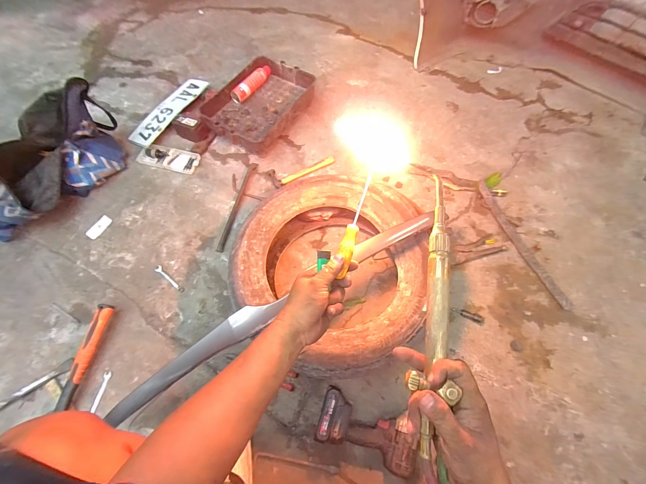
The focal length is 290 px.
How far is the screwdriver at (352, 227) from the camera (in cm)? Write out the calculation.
Edge pixels: (369, 171), (341, 279)
Real size across the line of sight ~ 18.6 cm
Size in pixels = sqrt((369 - 341)**2 + (279 - 171)**2) = 112 px
Distance = focal length * real size / size in pixels = 290 * 18.6 / 112 = 48.2 cm
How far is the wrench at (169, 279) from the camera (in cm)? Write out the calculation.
Edge pixels: (155, 266), (183, 290)
Real size across the line of sight ~ 11.3 cm
Size in pixels = sqrt((183 - 155)**2 + (290 - 266)**2) = 37 px
Distance = focal length * real size / size in pixels = 290 * 11.3 / 37 = 88.6 cm
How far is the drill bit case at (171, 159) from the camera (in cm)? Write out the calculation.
Edge pixels: (139, 152), (198, 165)
Real size across the line of sight ~ 22.7 cm
Size in pixels = sqrt((198 - 139)**2 + (165 - 152)**2) = 60 px
Distance = focal length * real size / size in pixels = 290 * 22.7 / 60 = 109.7 cm
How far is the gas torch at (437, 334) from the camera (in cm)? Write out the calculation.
Edge pixels: (437, 176), (422, 458)
Real size across the line of sight ~ 37.2 cm
Size in pixels = sqrt((437 - 422)**2 + (458 - 176)**2) = 282 px
Distance = focal length * real size / size in pixels = 290 * 37.2 / 282 = 38.3 cm
